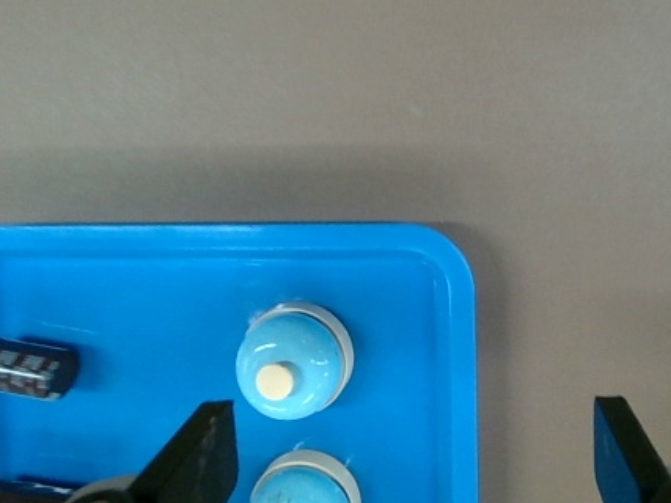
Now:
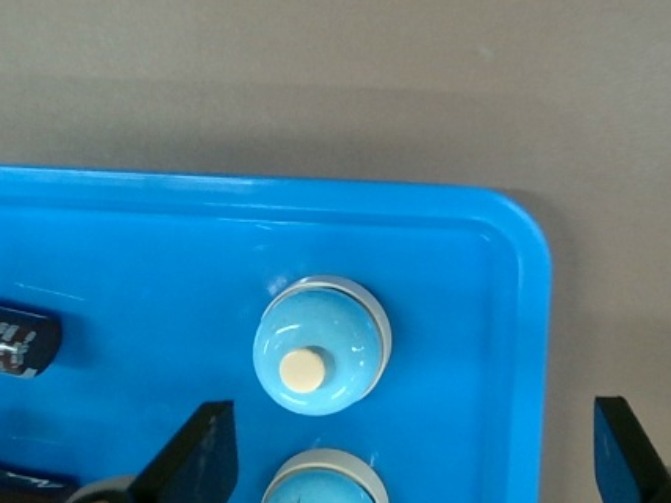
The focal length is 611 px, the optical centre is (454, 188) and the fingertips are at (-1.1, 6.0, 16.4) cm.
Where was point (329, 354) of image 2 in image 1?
[296, 367]
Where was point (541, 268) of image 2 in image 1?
[466, 288]
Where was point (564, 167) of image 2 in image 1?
[487, 202]
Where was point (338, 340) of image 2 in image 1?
[305, 356]
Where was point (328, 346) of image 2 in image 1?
[296, 361]
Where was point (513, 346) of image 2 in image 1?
[448, 354]
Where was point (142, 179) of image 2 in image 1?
[140, 231]
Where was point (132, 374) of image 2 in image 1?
[139, 394]
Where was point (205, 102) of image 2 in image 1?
[190, 164]
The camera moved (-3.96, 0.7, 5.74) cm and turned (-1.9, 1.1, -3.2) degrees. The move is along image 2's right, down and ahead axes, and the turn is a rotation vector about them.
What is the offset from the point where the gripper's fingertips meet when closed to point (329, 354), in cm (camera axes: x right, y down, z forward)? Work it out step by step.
In image 1: (296, 367)
Lens distortion: small
Without the rotation = (296, 367) rotated by (1.9, -1.1, 3.2) degrees = (276, 337)
Parallax in x = 276 - 329 = -53 px
Pixels from centre = 276 - 454 = -178 px
Depth = (focal length × move right - pixels from centre × move ahead) / parallax = (611 × (-3.96) - (-178) × 5.74) / (-53) = (-2419.56 - (-1021.72)) / (-53) = -1397.84 / (-53) = 26.4 cm
Right of the camera = (x - centre x) × depth / focal length = (329 - 454) × 26.4 / 611 = -5.4 cm
Down from the camera = (y - centre y) × depth / focal length = (354 - 188) × 26.4 / 611 = 7.2 cm
From the fingertips = (right, down, depth) - fingertips = (-5.4, 7.2, 26.4) - (-1.1, 6.0, 16.4) = (-4.3, 1.2, 10.0) cm
Would the fingertips close on that exact spot? no
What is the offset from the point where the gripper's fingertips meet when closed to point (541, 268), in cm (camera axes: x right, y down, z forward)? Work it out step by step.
In image 1: (466, 288)
Lens distortion: small
Without the rotation = (466, 288) rotated by (1.9, -1.1, 3.2) degrees = (449, 267)
Parallax in x = 449 - 541 = -92 px
Pixels from centre = 449 - 454 = -5 px
Depth = (focal length × move right - pixels from centre × move ahead) / parallax = (611 × (-3.96) - (-5) × 5.74) / (-92) = (-2419.56 - (-28.7)) / (-92) = -2390.86 / (-92) = 26.0 cm
Right of the camera = (x - centre x) × depth / focal length = (541 - 454) × 26.0 / 611 = 3.7 cm
Down from the camera = (y - centre y) × depth / focal length = (268 - 188) × 26.0 / 611 = 3.4 cm
From the fingertips = (right, down, depth) - fingertips = (3.7, 3.4, 26.0) - (-1.1, 6.0, 16.4) = (4.8, -2.6, 9.6) cm
Would the fingertips close on that exact spot? no
